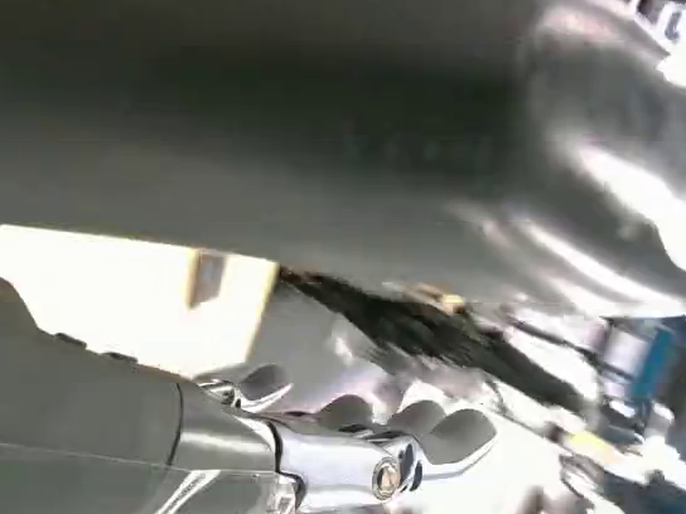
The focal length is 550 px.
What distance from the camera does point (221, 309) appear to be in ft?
2.130

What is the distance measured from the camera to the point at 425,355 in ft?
6.751

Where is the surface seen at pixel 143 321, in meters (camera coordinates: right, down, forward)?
(-0.189, 0.062, 0.517)

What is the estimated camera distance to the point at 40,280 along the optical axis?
0.386m

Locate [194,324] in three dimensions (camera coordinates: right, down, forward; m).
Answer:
(-0.164, 0.075, 0.605)

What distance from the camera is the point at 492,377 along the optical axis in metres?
1.943

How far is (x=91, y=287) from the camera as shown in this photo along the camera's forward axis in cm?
43.8

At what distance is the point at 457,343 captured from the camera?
210.5 cm

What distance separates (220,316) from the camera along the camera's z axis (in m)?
0.656

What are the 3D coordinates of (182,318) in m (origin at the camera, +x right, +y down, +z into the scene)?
(-0.170, 0.065, 0.579)

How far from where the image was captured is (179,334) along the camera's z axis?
58.3cm

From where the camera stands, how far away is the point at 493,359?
6.761 ft
